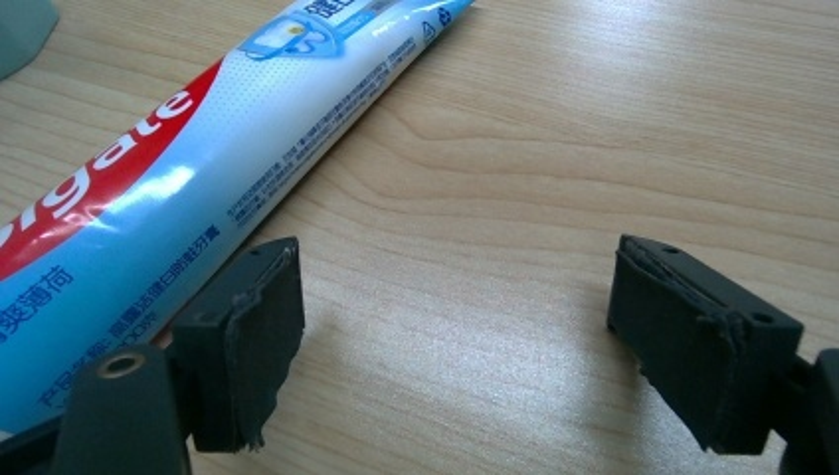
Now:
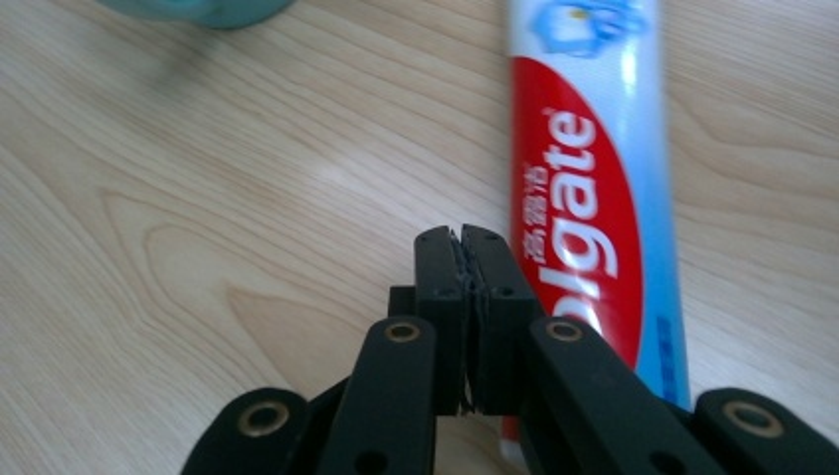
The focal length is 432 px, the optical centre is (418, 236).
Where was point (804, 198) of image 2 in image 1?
[496, 176]
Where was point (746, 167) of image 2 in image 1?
[448, 157]
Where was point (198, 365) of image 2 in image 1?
out of view
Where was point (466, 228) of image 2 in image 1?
hidden
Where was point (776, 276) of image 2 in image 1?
[477, 249]
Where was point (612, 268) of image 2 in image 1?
moved
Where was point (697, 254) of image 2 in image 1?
[406, 242]
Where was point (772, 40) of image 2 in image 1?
[464, 54]
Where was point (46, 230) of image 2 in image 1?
out of view
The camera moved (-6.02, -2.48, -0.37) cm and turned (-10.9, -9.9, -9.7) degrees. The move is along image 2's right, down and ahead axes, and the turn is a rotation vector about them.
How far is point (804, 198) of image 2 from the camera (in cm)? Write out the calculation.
Match in image 1: (496, 176)
Lens distortion: small
With the camera's turn undone = (496, 176) rotated by (10.9, 9.9, 9.7) degrees = (599, 106)
Shift in x = 599 − 804 = -205 px
Pixels from centre = 599 − 418 = 181 px
Depth = (focal length × move right − pixels from centre × move ahead) ÷ shift = (432 × (-6.02) − 181 × (-0.37)) ÷ (-205) = (-2600.64 − (-66.97)) ÷ (-205) = -2533.67 ÷ (-205) = 12.4 cm
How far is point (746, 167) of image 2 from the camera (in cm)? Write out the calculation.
Match in image 1: (448, 157)
Lens distortion: small
With the camera's turn undone = (448, 157) rotated by (10.9, 9.9, 9.7) degrees = (550, 78)
Shift in x = 550 − 746 = -196 px
Pixels from centre = 550 − 418 = 132 px
Depth = (focal length × move right − pixels from centre × move ahead) ÷ shift = (432 × (-6.02) − 132 × (-0.37)) ÷ (-196) = (-2600.64 − (-48.84)) ÷ (-196) = -2551.8 ÷ (-196) = 13.0 cm
